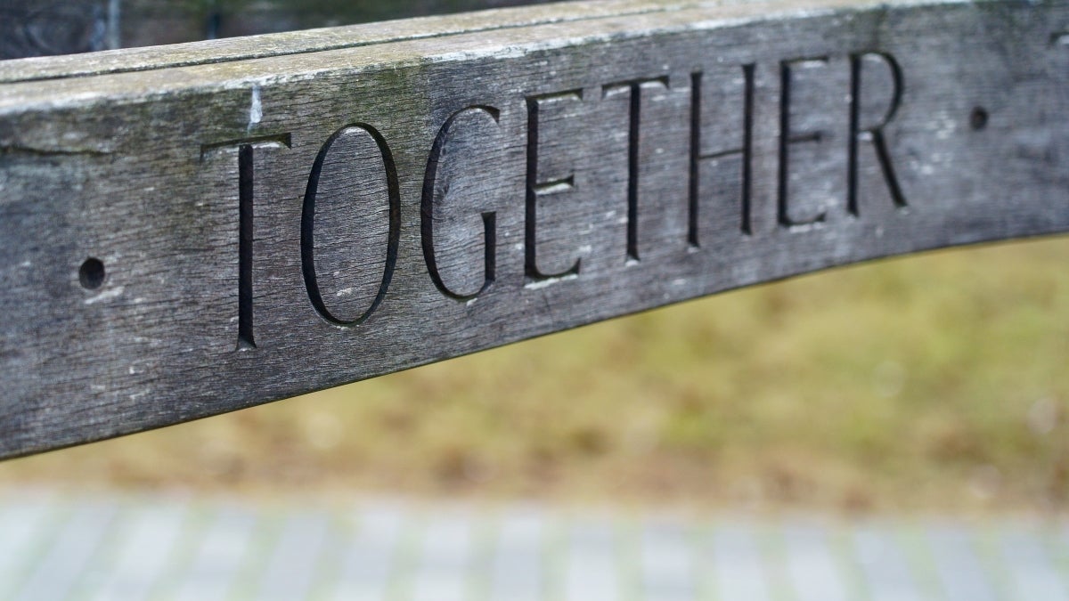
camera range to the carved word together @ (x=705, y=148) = 774 mm.
